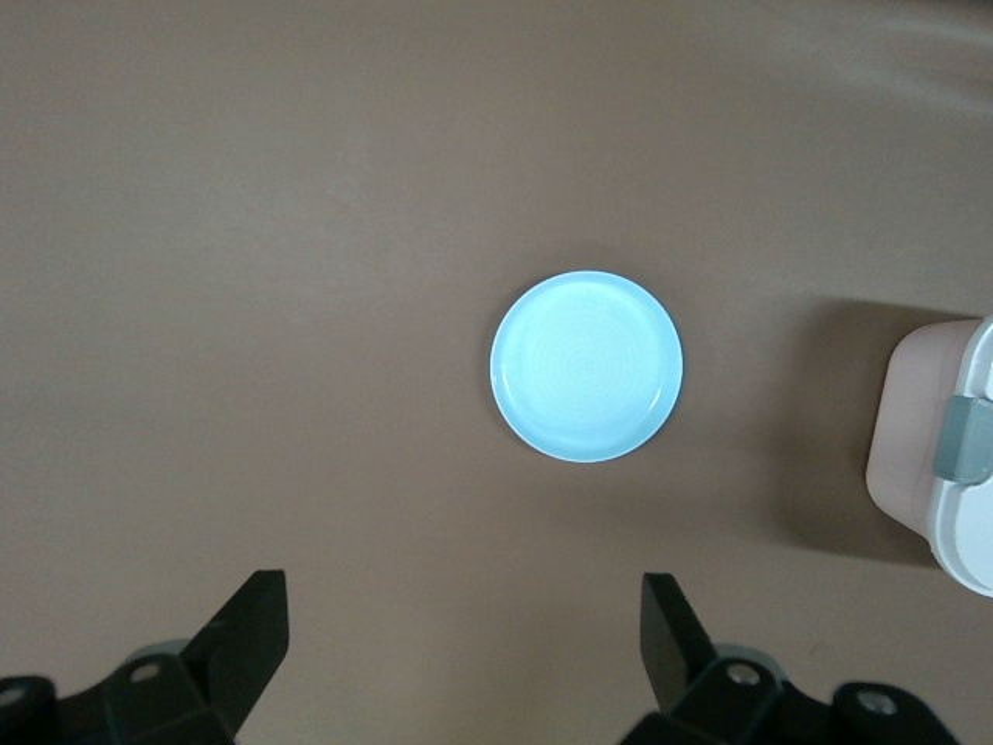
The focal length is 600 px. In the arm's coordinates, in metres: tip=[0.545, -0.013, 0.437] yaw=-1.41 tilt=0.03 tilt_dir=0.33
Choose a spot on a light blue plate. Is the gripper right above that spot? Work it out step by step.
Light blue plate: at (588, 368)
Where the gripper would land: (494, 416)
Offset right in the picture ≈ 0.094 m
Offset up in the picture ≈ 0.046 m
Picture right, in the arm's axes = (cos(yaw), sin(yaw)) = (cos(-1.41), sin(-1.41)) = (0.160, -0.987)
Picture up, in the arm's axes = (-sin(yaw), cos(yaw)) = (0.987, 0.160)
Move = offset right × picture right + offset up × picture up = 0.094 × (0.160, -0.987) + 0.046 × (0.987, 0.160) = (0.060, -0.085) m
Goal = tip + move = (0.545, -0.013) + (0.060, -0.085) = (0.605, -0.098) m
Length of the move = √(0.060² + (-0.085)²) = 0.104 m
Lined up (within 0.02 m)? 0.104 ≥ 0.02, so no
